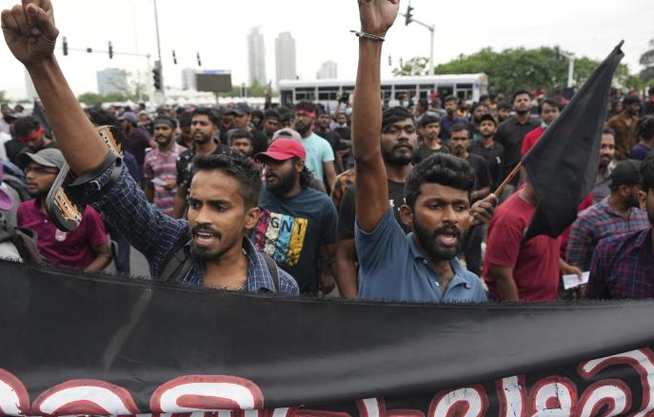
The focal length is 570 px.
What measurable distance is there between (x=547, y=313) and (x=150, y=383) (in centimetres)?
111

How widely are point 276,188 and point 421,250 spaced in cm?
155

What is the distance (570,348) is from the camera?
1573 mm

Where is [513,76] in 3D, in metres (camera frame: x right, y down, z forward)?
(17.93, -12.66, 54.42)

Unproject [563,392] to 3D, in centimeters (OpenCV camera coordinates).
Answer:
(68, 53, 162)

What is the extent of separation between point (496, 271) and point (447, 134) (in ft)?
24.3

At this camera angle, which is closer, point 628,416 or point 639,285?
point 628,416

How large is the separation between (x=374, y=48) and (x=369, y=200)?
1.83ft

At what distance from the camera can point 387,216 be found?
219 centimetres

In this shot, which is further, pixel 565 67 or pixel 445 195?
pixel 565 67

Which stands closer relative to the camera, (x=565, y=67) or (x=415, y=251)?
(x=415, y=251)

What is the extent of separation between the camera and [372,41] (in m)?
2.02

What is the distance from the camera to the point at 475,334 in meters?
1.57

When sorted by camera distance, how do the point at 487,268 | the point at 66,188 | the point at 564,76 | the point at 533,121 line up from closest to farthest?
the point at 66,188 → the point at 487,268 → the point at 533,121 → the point at 564,76

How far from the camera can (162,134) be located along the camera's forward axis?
602 cm

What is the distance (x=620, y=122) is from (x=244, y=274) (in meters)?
7.00

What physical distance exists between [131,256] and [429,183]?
5099 millimetres

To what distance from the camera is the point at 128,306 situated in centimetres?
153

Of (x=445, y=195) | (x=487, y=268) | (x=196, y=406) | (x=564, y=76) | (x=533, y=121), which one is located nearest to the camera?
(x=196, y=406)

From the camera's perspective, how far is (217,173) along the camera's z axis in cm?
210

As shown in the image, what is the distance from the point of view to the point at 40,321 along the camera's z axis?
5.00 feet

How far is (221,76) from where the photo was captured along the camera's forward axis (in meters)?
44.9

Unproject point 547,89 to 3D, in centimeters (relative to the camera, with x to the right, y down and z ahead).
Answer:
(2003, -1083, 5135)
